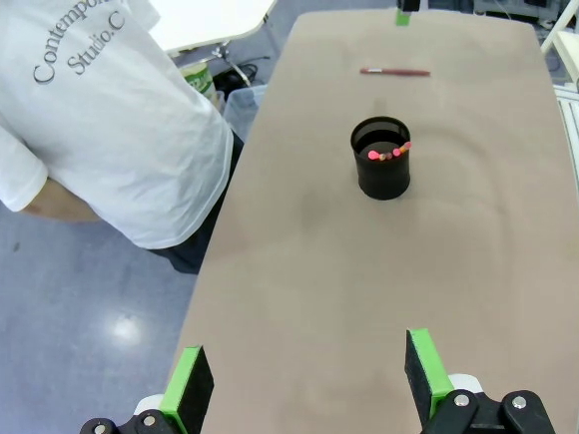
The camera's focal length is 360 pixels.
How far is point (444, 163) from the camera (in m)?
0.548
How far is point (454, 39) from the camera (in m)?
0.660
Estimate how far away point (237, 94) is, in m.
1.876
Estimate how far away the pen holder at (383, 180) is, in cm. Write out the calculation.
Real span ≈ 12.4 cm
Opposite edges: (380, 117), (380, 199)
Apparent span = 199 − 117 = 82 px
Distance from the camera = focal length × real span / apparent span = 360 × 12.4 / 82 = 54.4 cm
